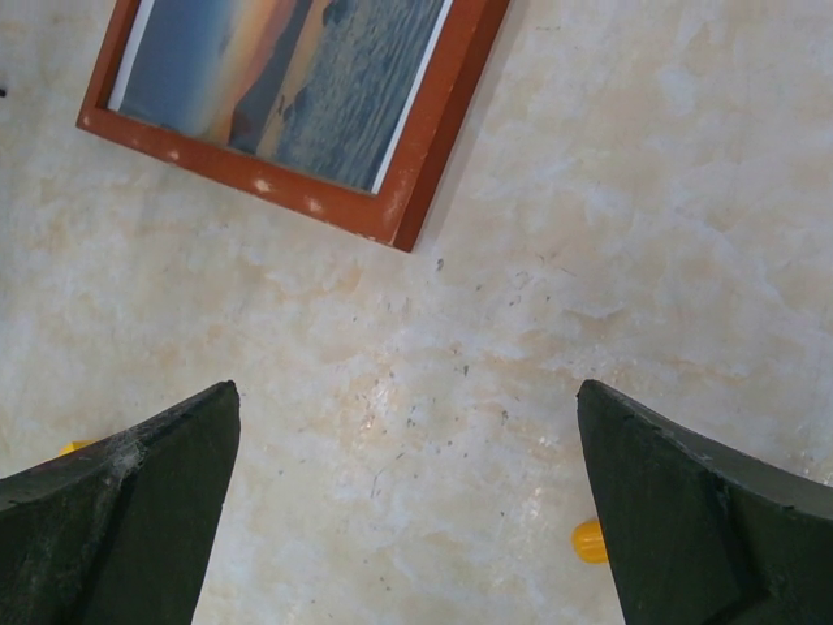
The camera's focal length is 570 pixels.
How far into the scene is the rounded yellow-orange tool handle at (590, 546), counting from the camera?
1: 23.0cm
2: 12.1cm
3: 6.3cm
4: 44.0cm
1
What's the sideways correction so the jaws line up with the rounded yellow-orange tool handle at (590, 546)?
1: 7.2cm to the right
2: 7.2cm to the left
1
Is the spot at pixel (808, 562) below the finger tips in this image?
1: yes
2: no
1
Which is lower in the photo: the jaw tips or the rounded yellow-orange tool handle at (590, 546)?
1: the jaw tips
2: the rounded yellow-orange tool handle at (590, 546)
2
